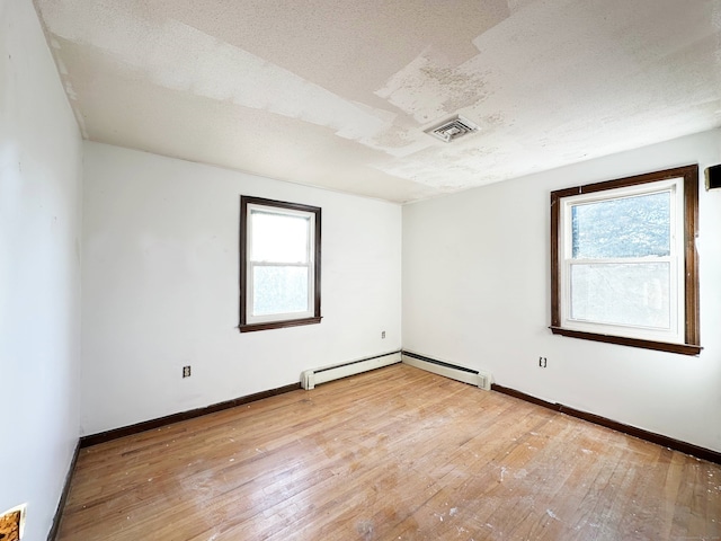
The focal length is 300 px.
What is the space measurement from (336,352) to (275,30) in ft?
11.1

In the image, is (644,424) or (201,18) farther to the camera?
(644,424)

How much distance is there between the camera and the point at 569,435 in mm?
2578

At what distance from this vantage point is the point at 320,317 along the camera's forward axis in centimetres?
376

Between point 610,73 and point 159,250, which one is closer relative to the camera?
point 610,73

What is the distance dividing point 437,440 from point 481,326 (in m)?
1.63

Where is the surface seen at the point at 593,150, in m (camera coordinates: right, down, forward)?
(2.04, -1.05, 2.62)

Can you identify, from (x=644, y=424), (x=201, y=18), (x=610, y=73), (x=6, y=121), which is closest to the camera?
(x=6, y=121)

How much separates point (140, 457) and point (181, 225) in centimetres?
190

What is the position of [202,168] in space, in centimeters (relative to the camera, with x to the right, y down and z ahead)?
(-155, -100, 292)

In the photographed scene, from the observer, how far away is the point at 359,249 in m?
4.22

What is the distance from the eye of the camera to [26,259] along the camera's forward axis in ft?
4.01

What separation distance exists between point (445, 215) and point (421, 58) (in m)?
2.78

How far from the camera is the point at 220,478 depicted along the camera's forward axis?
2.02 m

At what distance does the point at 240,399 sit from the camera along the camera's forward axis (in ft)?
10.3

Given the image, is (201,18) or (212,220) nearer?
(201,18)

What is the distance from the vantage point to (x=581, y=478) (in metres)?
2.04

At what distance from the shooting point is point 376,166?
2.97m

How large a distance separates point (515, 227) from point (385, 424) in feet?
8.23

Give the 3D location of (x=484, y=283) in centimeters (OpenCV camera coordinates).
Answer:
(152, 16, 366)

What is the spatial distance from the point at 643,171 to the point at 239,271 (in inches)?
151

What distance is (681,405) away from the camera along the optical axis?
2.35 m

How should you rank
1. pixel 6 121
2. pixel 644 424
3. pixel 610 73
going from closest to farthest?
pixel 6 121 → pixel 610 73 → pixel 644 424
